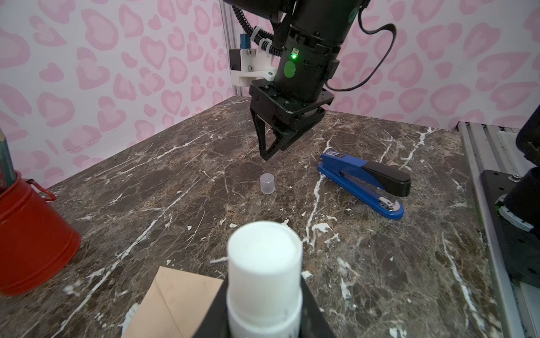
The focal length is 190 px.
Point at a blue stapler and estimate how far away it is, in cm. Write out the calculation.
Position in the image: (375, 182)
Opposite edges: (317, 168), (402, 196)
Apparent size = √((402 − 317)² + (196 − 168)²) = 89 px
Actual size ≈ 14.2 cm
Depth = focal length × actual size ÷ apparent size = 190 × 14.2 ÷ 89 = 30.3 cm
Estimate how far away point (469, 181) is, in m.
0.322
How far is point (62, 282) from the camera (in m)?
0.243
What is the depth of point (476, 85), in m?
0.438
